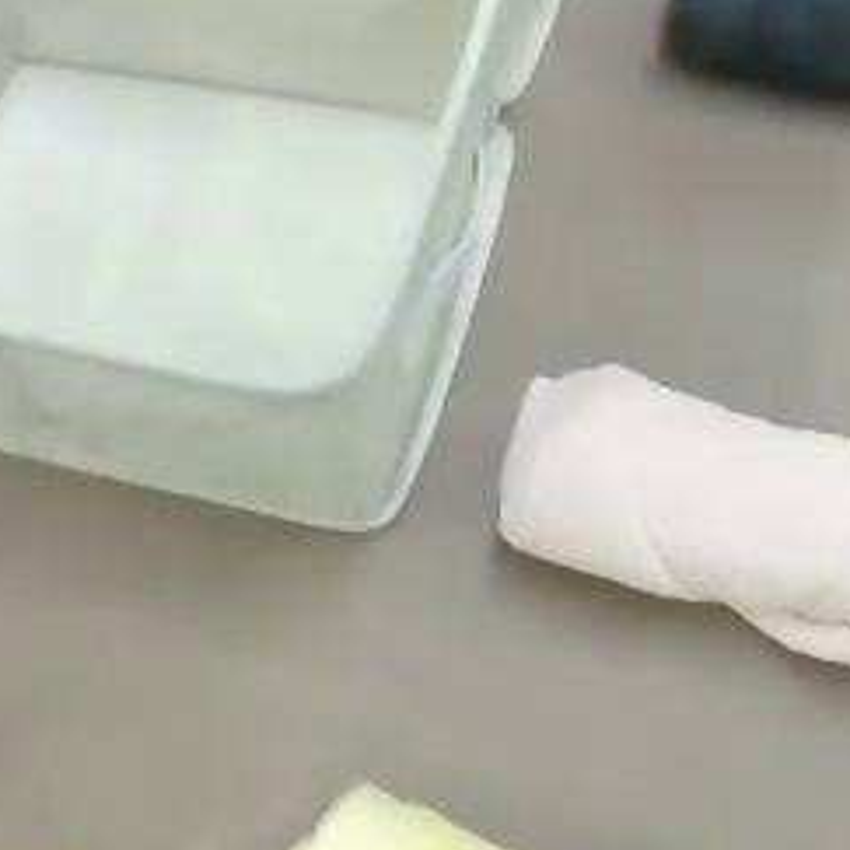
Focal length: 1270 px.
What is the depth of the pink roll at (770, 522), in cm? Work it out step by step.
Actual span ≈ 7.4 cm
Edge pixels: (742, 617), (798, 432)
Span in pixels = √((798 − 742)² + (617 − 432)²) = 193 px
Distance = focal length × actual span ÷ span in pixels = 1270 × 7.4 ÷ 193 = 48.7 cm
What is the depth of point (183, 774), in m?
0.519
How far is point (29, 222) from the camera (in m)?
0.583
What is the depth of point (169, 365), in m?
0.408
